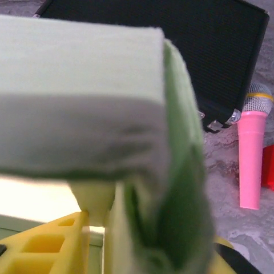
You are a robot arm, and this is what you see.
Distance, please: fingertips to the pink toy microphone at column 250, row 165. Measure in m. 0.279
